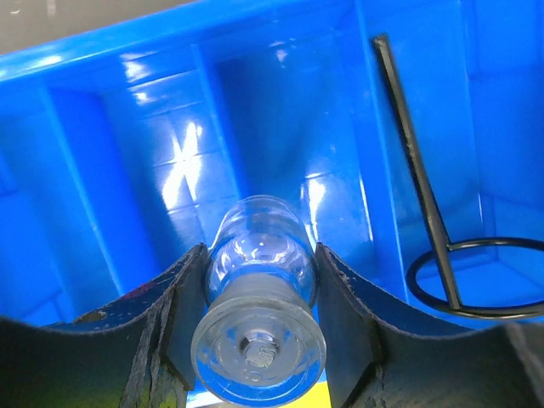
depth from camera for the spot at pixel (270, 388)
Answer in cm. Around 10.0 centimeters.
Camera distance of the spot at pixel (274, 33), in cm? Around 18.1 centimeters.
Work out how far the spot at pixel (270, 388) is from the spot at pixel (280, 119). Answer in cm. I'd say 17.0 centimeters.
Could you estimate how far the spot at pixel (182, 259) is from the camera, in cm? The spot at pixel (182, 259) sits about 12.2 centimeters away.
